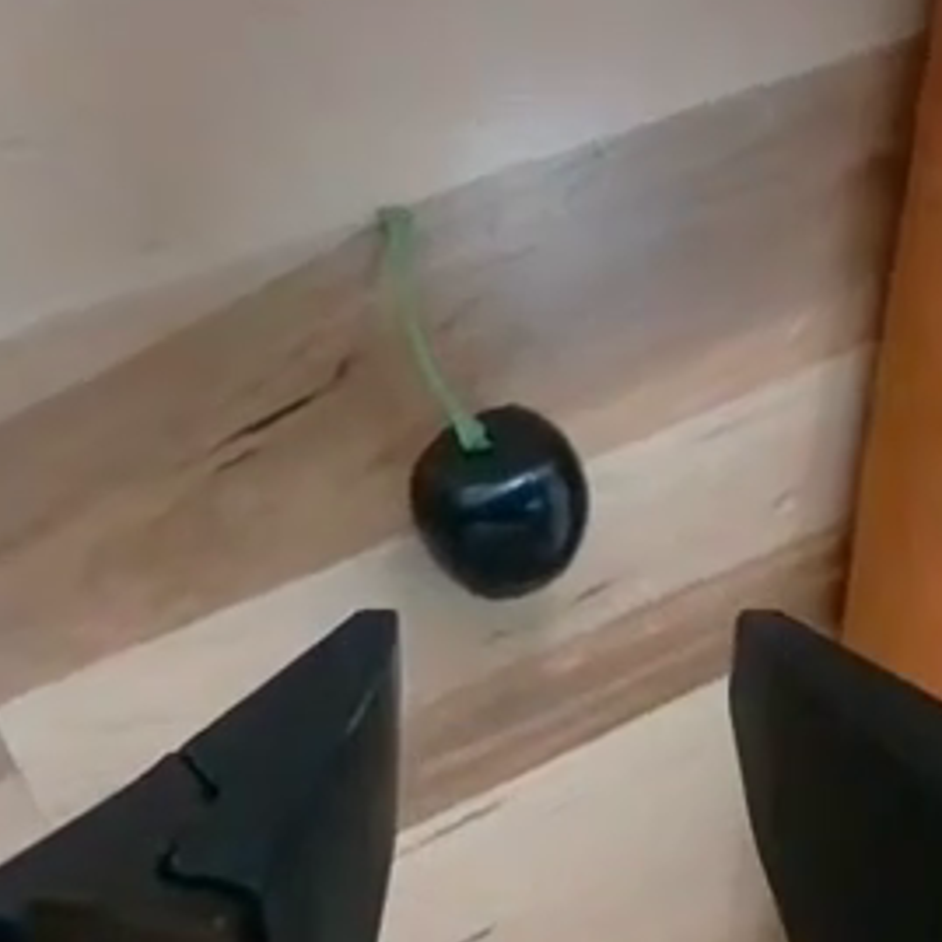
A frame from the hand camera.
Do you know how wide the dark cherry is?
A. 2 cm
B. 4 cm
A
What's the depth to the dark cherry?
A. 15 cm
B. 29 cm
A
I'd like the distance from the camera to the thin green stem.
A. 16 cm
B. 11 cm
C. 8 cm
A
